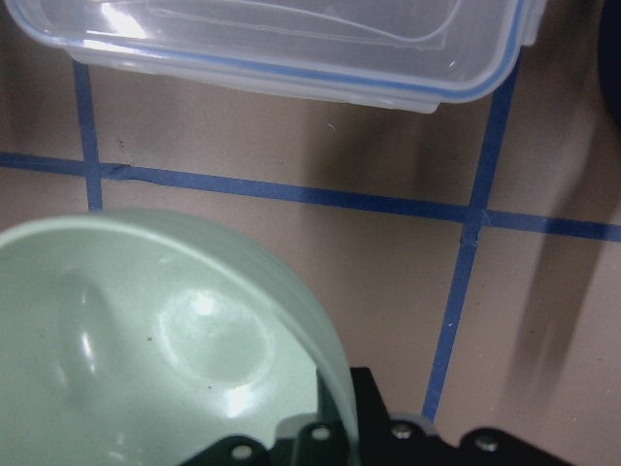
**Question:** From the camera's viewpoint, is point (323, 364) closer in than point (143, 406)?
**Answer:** yes

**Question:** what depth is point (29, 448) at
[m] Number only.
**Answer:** 0.155

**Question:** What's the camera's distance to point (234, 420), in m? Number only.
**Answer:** 0.184

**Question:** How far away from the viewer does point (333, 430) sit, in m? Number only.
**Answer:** 0.115

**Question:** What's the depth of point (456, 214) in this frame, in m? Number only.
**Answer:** 0.264

